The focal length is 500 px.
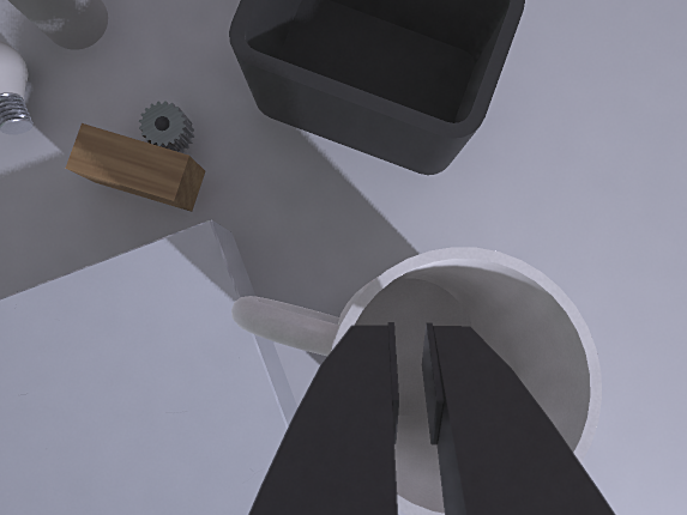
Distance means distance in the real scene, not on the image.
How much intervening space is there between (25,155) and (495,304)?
0.752ft

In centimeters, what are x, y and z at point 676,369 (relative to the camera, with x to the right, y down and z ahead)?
(16.2, 5.4, 23.8)

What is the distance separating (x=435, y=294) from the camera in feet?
0.775

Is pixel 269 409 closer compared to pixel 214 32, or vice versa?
pixel 269 409

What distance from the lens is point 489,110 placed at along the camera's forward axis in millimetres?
248

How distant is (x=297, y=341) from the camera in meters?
0.141

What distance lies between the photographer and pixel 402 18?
0.794 feet

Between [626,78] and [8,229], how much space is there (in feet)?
1.029

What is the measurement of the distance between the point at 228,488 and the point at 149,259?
95 mm

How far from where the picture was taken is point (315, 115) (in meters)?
0.220

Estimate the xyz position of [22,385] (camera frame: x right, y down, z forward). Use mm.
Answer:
(-124, 49, 196)

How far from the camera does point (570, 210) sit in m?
0.244

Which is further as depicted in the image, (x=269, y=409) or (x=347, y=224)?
(x=347, y=224)

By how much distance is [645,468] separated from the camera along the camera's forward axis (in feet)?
0.766

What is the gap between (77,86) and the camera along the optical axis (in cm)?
24.8

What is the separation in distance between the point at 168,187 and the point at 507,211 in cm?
15.9

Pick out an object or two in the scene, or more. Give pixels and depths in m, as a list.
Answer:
- bin (380, 54): 0.248 m
- mug (480, 302): 0.200 m
- cylinder (55, 5): 0.218 m
- block (136, 167): 0.218 m
- bulb (1, 83): 0.227 m
- gear (161, 121): 0.237 m
